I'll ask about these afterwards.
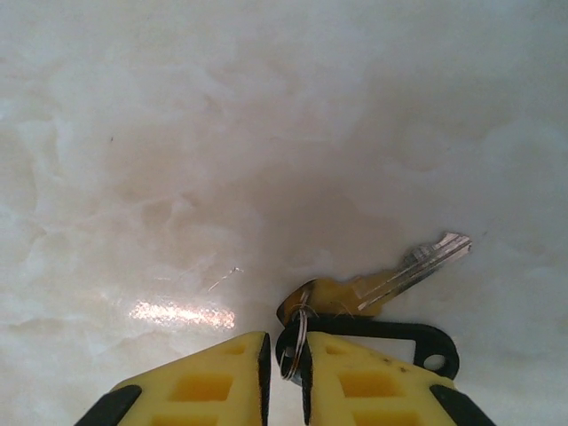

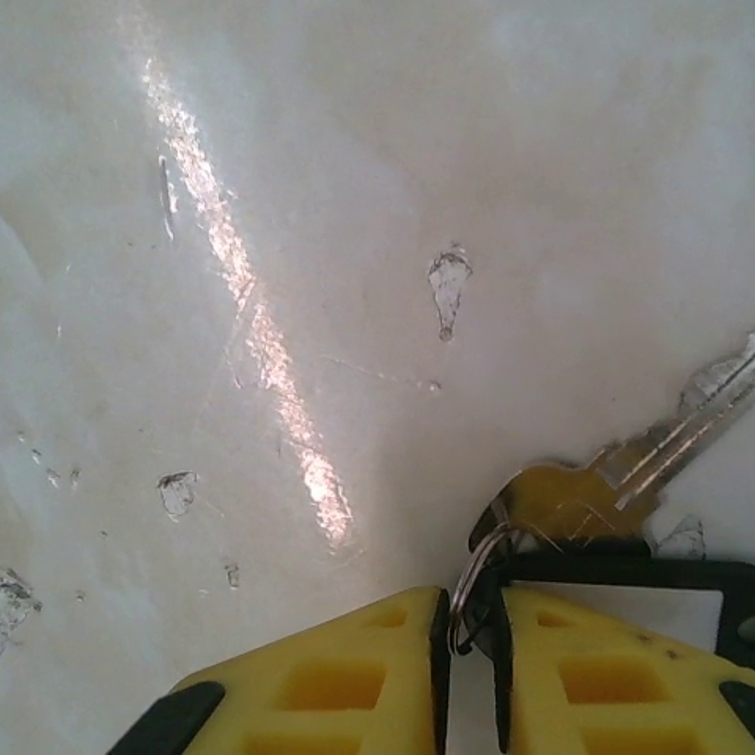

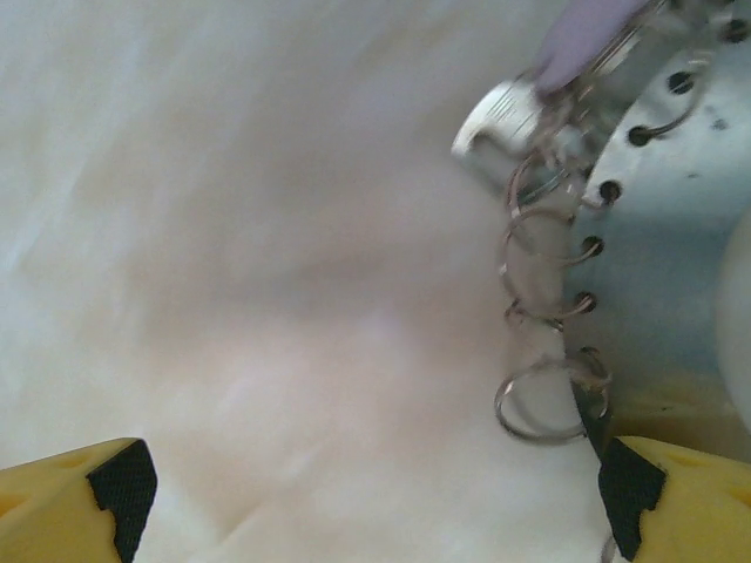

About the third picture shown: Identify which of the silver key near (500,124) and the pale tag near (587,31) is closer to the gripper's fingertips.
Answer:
the silver key
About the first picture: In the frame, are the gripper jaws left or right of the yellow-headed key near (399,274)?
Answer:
left
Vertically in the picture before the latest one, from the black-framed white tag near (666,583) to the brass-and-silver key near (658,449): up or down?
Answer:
up
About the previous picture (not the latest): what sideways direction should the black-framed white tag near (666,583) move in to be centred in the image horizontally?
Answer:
left
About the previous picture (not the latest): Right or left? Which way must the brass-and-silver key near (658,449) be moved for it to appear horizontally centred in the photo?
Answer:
left
